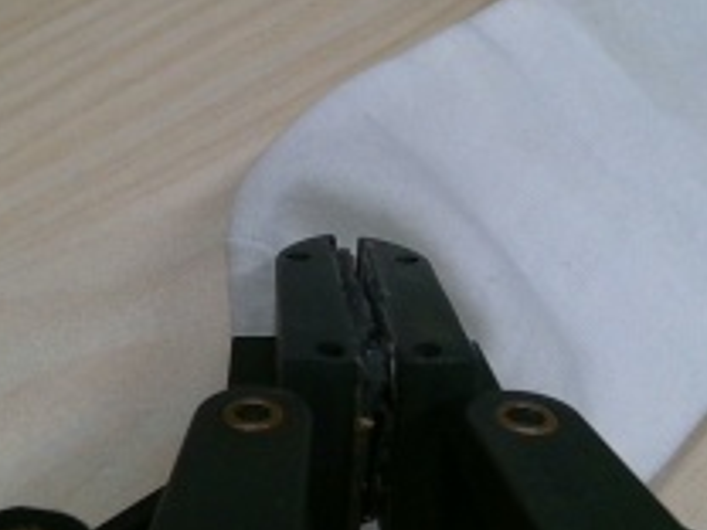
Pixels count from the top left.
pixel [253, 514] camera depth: 57mm
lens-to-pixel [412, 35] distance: 176mm
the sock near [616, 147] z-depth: 144mm
